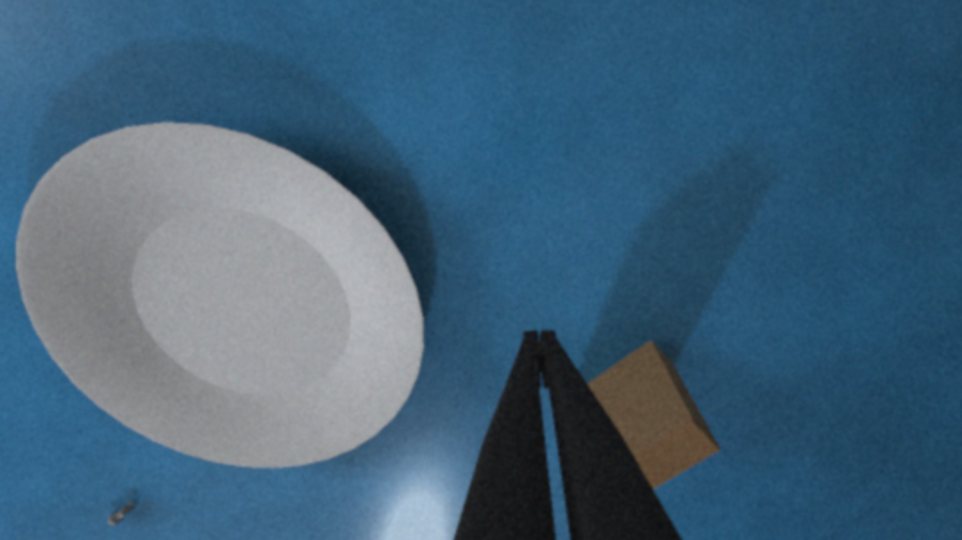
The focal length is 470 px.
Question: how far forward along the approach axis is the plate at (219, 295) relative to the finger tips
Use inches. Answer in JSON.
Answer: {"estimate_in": 4.8}

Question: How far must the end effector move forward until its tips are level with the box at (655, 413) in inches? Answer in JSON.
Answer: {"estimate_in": 2.6}

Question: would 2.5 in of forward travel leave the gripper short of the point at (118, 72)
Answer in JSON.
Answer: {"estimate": true}

